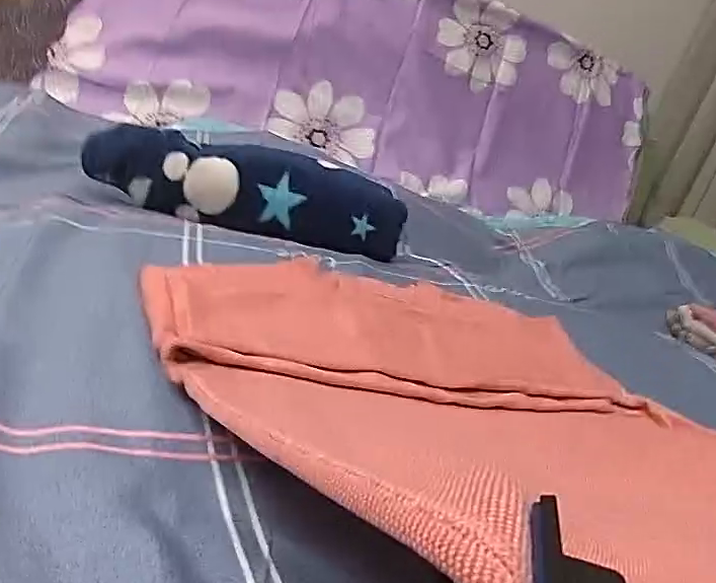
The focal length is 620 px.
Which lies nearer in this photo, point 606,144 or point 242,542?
point 242,542

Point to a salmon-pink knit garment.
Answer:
(537,449)

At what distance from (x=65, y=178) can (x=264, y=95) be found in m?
0.647

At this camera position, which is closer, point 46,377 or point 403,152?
point 46,377

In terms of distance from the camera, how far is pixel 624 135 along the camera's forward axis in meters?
1.568

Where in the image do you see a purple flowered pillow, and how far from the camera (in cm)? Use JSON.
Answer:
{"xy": [354, 44], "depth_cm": 129.5}

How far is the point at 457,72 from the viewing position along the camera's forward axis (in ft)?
4.555

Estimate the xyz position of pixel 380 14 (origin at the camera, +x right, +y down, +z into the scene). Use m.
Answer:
(0.019, -0.620, 1.313)

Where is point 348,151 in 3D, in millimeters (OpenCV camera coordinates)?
(-27, -292, 1294)

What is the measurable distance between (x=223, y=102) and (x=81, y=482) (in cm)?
103.0

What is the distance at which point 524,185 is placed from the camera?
146.3 cm

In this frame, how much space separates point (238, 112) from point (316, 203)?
2.063 feet

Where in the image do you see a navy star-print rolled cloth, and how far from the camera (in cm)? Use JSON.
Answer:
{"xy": [243, 196], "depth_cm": 65.8}

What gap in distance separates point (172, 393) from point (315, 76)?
3.413ft

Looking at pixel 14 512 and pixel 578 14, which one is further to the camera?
pixel 578 14

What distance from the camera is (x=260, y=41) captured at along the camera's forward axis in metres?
1.219

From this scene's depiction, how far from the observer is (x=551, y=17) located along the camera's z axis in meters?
1.554

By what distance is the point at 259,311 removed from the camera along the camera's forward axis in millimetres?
427

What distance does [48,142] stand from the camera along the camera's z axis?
74.6 centimetres

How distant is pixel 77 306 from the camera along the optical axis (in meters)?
0.415
